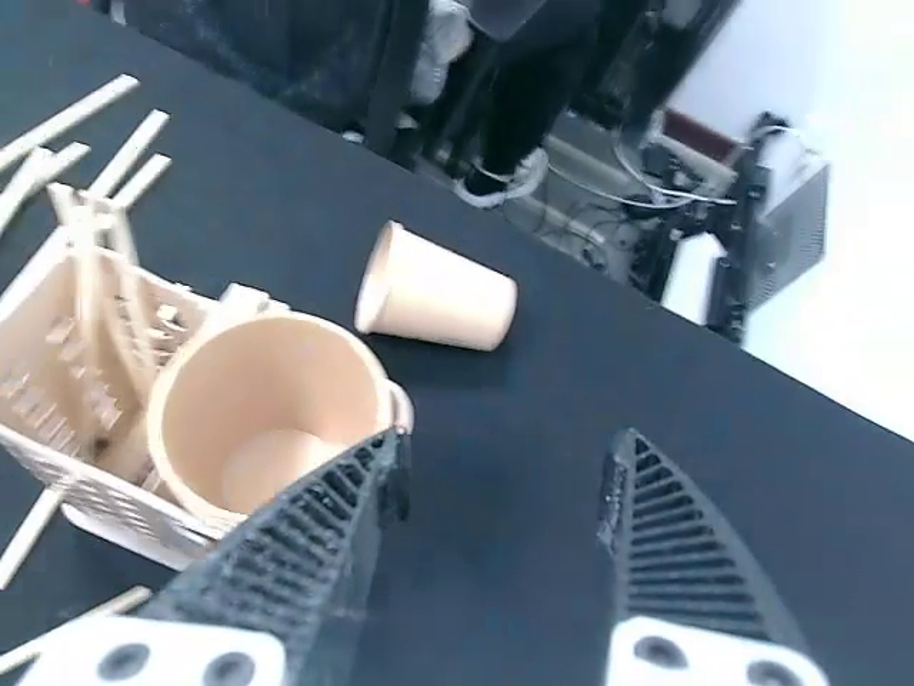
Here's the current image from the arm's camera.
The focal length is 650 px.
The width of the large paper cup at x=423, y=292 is 6.0cm.
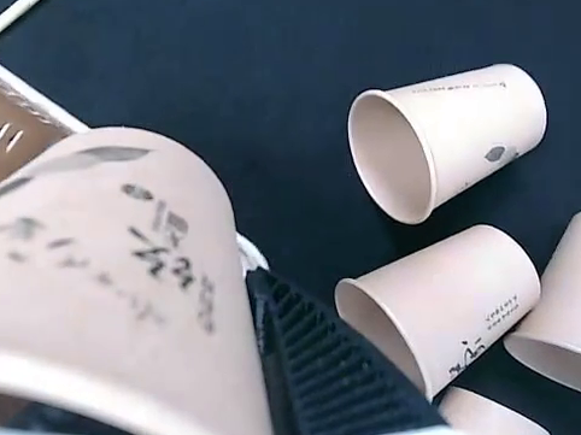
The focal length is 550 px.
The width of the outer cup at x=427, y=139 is 5.9cm.
